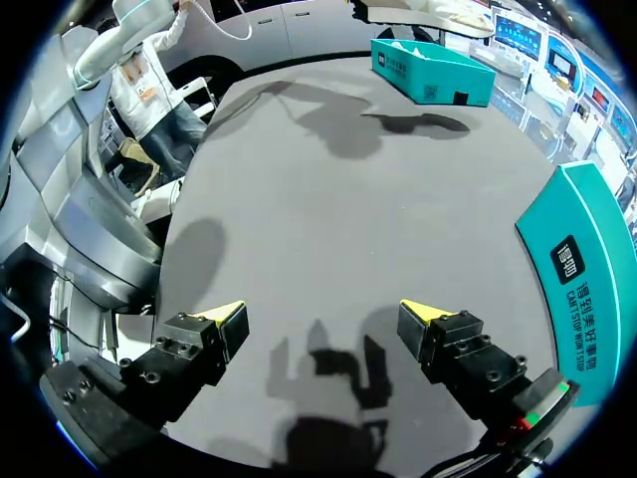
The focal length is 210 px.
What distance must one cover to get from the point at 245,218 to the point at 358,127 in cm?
29.9

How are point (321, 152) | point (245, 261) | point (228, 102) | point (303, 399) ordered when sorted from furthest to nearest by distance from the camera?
point (228, 102) > point (321, 152) > point (245, 261) > point (303, 399)

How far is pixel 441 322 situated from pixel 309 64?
1.113 meters

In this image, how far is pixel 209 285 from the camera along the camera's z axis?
26.9cm

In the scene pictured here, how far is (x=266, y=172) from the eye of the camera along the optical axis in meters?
0.374

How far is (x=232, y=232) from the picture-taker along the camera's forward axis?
31.2 cm

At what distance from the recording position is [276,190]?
34.4cm

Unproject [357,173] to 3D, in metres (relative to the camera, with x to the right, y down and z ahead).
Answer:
(0.062, -0.093, 0.338)

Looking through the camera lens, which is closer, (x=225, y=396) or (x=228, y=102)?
(x=225, y=396)

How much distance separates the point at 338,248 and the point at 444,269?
0.143 metres

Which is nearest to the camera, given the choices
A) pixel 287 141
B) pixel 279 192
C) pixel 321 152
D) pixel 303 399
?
pixel 303 399

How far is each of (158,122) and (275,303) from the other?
1.345m

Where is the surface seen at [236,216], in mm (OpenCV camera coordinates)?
(-138, -22, 328)

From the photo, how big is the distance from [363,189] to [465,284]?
20.4 cm

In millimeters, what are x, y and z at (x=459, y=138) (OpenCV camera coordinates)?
(310, -203, 364)

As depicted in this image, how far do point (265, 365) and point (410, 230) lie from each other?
10.02 inches

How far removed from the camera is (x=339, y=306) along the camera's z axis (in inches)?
9.20

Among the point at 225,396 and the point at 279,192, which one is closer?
the point at 225,396

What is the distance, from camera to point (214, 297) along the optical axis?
258 millimetres

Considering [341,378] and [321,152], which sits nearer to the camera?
[341,378]

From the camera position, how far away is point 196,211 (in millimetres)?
352

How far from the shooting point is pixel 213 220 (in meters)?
0.332

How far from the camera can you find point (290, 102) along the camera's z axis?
1.756ft
